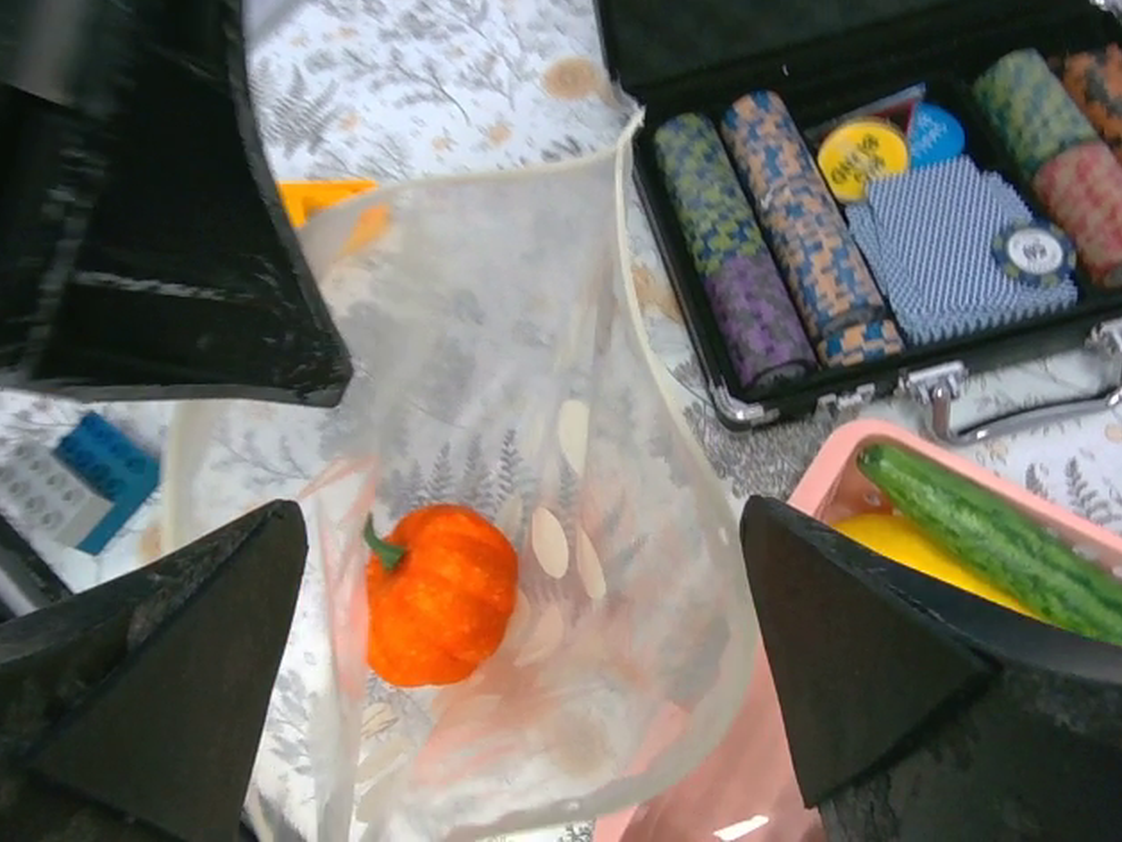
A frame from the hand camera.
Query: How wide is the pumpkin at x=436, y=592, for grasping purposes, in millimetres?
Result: About 67 millimetres.
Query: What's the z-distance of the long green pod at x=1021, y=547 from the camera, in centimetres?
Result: 29.2 centimetres, roughly.
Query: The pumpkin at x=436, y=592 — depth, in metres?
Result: 0.334 metres from the camera.
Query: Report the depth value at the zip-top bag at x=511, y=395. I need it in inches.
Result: Somewhere near 17.6 inches.
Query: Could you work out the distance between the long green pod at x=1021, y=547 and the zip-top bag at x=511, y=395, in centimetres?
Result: Straight line: 25.9 centimetres.
